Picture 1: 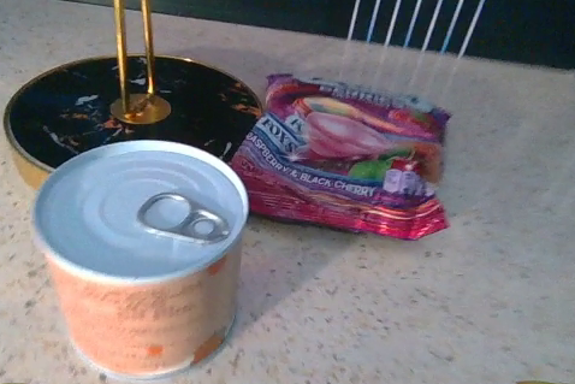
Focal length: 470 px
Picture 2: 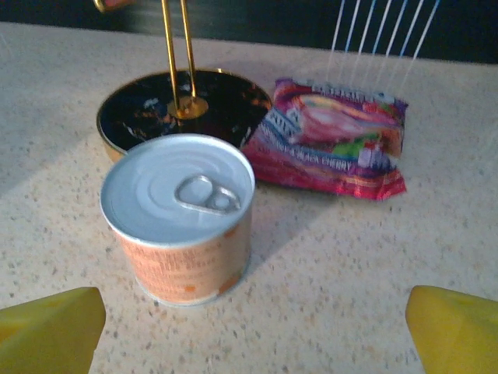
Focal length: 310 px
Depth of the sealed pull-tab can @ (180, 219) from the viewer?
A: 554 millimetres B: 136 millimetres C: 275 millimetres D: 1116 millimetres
B

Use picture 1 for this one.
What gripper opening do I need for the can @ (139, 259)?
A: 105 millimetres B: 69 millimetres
B

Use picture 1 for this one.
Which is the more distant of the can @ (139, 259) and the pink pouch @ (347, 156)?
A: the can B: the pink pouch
B

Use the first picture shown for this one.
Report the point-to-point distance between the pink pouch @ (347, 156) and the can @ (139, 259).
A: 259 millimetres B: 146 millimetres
B

